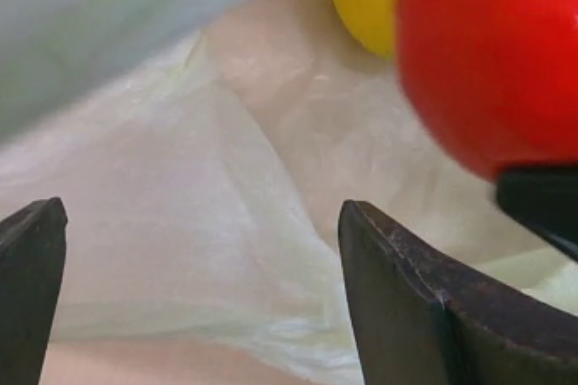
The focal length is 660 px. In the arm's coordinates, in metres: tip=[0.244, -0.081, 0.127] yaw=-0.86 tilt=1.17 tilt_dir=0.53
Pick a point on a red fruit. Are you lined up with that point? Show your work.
Red fruit: at (570, 16)
Where the gripper would land if lowered straight down: (94, 253)
Error right in the image ≈ 0.056 m
Error up in the image ≈ 0.035 m
Image right, in the arm's axes = (cos(yaw), sin(yaw)) = (cos(-0.86), sin(-0.86)) = (0.652, -0.758)
Image up, in the arm's axes = (-sin(yaw), cos(yaw)) = (0.758, 0.652)
Move = error right · image right + error up · image up = 0.056 · (0.652, -0.758) + 0.035 · (0.758, 0.652) = (0.063, -0.020) m
New position = tip + move = (0.244, -0.081) + (0.063, -0.020) = (0.307, -0.101) m
Distance to move = √(0.063² + (-0.020)²) = 0.066 m
Lined up (within 0.02 m)? 0.066 ≥ 0.02, so no
